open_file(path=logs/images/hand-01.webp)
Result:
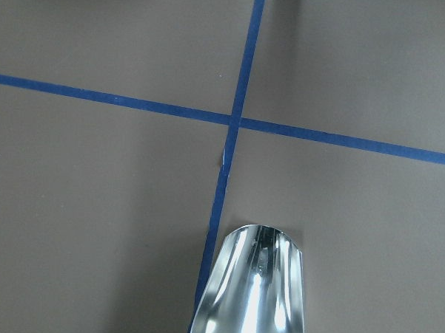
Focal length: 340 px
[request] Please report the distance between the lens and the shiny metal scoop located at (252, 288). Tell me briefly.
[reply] About 0.309 meters.
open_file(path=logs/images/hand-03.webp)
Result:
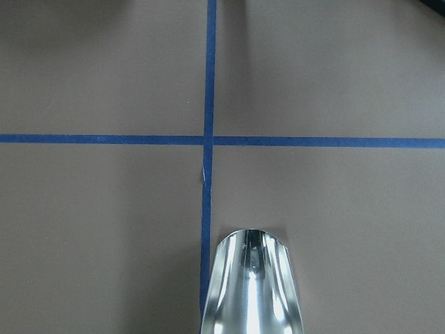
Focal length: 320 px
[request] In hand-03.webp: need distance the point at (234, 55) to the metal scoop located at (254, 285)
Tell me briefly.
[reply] Around 0.243 meters, point to point.
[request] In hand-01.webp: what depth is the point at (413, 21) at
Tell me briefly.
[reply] It's 0.318 meters away.
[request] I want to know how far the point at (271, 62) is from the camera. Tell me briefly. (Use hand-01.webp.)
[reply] I'd say 0.333 meters.
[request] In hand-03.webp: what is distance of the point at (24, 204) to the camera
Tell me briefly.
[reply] Estimated at 0.368 meters.
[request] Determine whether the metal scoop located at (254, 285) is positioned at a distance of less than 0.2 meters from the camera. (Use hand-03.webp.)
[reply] No.
